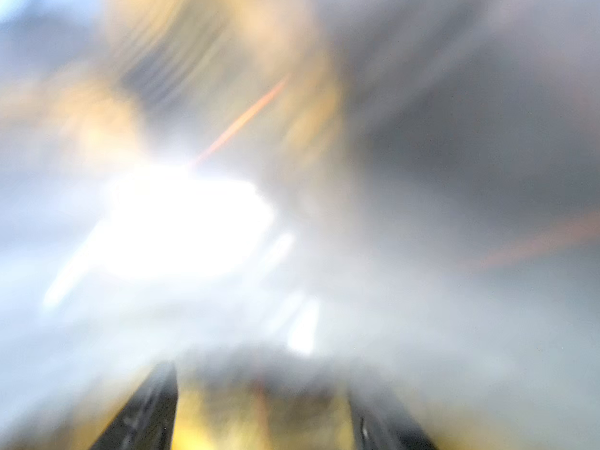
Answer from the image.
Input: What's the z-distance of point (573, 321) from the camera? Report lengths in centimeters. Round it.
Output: Estimated at 11 centimeters.
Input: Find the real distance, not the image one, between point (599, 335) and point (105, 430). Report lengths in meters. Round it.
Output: It comes to 0.13 meters.
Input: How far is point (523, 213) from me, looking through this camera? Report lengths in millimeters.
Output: That's 107 millimeters.
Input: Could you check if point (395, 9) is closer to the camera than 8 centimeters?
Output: no
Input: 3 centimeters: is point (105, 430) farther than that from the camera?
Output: yes
